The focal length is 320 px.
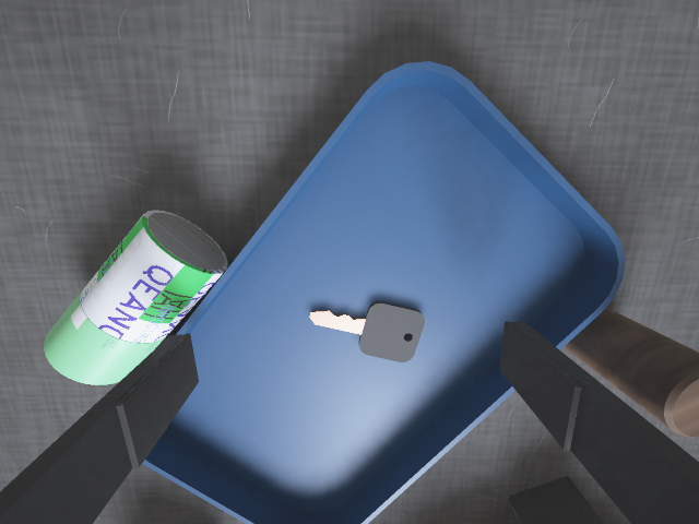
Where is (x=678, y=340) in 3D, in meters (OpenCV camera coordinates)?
(0.154, 0.037, 0.149)

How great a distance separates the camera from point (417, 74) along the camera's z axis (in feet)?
0.34

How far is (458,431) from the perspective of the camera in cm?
13.7

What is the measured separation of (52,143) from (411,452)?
0.20 meters

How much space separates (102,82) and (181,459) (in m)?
0.16

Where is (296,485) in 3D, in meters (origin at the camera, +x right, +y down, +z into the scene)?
(-0.027, 0.114, 0.162)

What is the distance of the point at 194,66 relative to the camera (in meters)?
0.12

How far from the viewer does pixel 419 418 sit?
0.503 feet

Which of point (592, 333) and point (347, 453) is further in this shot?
point (347, 453)

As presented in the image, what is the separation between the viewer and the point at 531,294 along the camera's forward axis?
0.14m

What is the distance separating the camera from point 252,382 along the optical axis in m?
0.15

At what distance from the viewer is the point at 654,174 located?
0.424ft

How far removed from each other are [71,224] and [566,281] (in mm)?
209

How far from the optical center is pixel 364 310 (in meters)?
0.14

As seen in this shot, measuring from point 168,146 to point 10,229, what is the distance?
0.08 meters

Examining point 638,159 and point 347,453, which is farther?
point 347,453
